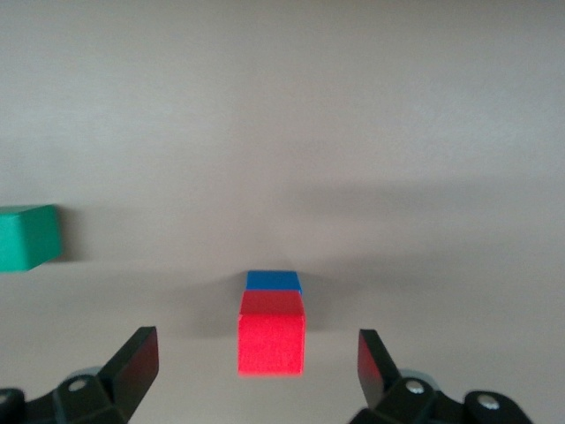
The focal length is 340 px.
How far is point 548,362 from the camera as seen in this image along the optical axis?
0.385 metres

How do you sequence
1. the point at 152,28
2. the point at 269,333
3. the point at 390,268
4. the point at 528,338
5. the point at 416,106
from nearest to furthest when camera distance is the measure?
1. the point at 269,333
2. the point at 152,28
3. the point at 416,106
4. the point at 390,268
5. the point at 528,338

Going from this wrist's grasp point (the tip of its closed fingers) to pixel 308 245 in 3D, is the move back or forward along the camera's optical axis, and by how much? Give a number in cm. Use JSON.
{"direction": "forward", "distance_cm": 18.1}

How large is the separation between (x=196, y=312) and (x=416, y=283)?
0.757 ft

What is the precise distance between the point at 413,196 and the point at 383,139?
66 millimetres

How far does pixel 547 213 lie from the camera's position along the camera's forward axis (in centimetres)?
35.4

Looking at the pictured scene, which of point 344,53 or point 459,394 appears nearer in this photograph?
point 344,53

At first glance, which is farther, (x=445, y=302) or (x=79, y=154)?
(x=445, y=302)

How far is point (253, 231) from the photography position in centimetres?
33.9

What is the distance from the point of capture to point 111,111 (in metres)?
0.311

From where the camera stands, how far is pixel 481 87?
1.077ft

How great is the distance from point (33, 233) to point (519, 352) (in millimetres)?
507

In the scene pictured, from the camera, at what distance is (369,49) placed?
1.037ft

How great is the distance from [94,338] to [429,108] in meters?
0.407

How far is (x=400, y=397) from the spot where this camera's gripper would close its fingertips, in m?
0.078

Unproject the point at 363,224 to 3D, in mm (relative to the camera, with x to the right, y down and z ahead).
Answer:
(79, 11, 344)

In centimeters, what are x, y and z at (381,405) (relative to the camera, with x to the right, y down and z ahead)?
(2.8, 5.5, 9.7)

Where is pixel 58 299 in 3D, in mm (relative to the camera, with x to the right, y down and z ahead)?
(-225, 85, 337)

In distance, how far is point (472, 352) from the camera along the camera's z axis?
1.237 feet

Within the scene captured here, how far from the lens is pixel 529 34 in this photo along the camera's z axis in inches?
12.70

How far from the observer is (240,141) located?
0.323 metres

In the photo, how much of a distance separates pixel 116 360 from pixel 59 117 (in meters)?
0.276

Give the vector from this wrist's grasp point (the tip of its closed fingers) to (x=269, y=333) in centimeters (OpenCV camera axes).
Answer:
(-0.1, 3.4, 10.2)

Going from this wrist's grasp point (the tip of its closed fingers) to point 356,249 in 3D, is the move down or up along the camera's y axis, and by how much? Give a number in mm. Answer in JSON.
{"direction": "up", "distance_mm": 23}

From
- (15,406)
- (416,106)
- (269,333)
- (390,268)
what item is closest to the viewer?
(15,406)

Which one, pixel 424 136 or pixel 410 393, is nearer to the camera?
pixel 410 393

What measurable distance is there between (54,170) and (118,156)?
0.061 meters
